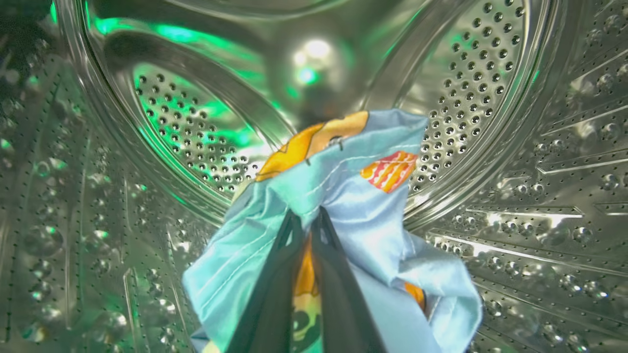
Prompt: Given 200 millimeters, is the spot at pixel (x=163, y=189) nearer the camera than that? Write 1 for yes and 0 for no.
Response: 0

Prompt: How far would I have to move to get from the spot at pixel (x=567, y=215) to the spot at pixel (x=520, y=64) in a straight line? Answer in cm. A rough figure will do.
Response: 17 centimeters.

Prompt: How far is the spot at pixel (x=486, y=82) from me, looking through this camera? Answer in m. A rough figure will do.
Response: 0.27 meters.

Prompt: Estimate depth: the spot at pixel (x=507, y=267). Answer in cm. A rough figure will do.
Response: 24 centimeters.

